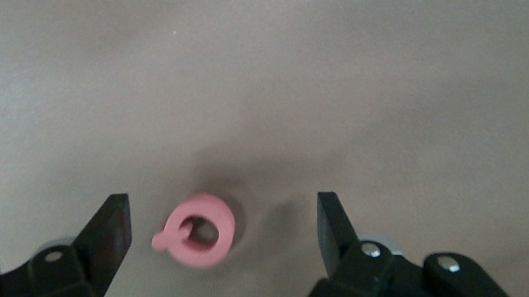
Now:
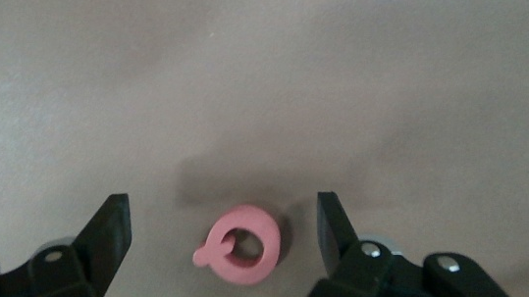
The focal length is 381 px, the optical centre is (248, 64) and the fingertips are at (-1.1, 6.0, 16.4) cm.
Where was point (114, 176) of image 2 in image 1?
[80, 165]
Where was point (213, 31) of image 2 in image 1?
[176, 30]
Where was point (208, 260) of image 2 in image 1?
[166, 244]
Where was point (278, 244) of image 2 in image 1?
[232, 230]
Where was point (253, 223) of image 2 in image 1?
[209, 211]
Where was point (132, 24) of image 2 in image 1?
[98, 19]
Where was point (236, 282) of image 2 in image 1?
[192, 266]
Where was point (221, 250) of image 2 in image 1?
[179, 235]
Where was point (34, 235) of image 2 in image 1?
[0, 221]
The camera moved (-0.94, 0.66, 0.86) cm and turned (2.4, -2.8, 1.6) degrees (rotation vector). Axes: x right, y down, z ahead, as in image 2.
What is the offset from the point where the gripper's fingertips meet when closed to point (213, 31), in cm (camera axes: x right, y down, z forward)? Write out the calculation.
In image 1: (176, 30)
Lens distortion: small
With the camera's turn undone = (176, 30) rotated by (-2.4, 2.8, -1.6) degrees = (195, 48)
Parallax in x = 195 − 213 = -18 px
Pixels from centre = 195 − 248 = -53 px
Depth = (focal length × move right − pixels from centre × move ahead) / parallax = (381 × (-0.94) − (-53) × 0.86) / (-18) = (-358.14 − (-45.58)) / (-18) = -312.56 / (-18) = 17.4 cm
Right of the camera = (x − centre x) × depth / focal length = (213 − 248) × 17.4 / 381 = -1.6 cm
Down from the camera = (y − centre y) × depth / focal length = (31 − 64) × 17.4 / 381 = -1.5 cm
From the fingertips = (right, down, depth) − fingertips = (-1.6, -1.5, 17.4) − (-1.1, 6.0, 16.4) = (-0.5, -7.5, 1.0) cm
Is that point where the fingertips would close? no
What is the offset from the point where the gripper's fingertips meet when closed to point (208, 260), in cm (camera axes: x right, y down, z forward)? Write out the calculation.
In image 1: (166, 244)
Lens distortion: small
With the camera's turn undone = (166, 244) rotated by (-2.4, 2.8, -1.6) degrees = (189, 264)
Parallax in x = 189 − 208 = -19 px
Pixels from centre = 189 − 248 = -59 px
Depth = (focal length × move right − pixels from centre × move ahead) / parallax = (381 × (-0.94) − (-59) × 0.86) / (-19) = (-358.14 − (-50.74)) / (-19) = -307.4 / (-19) = 16.2 cm
Right of the camera = (x − centre x) × depth / focal length = (208 − 248) × 16.2 / 381 = -1.7 cm
Down from the camera = (y − centre y) × depth / focal length = (260 − 64) × 16.2 / 381 = 8.3 cm
From the fingertips = (right, down, depth) − fingertips = (-1.7, 8.3, 16.2) − (-1.1, 6.0, 16.4) = (-0.6, 2.3, -0.2) cm
Is that point where the fingertips would close? no
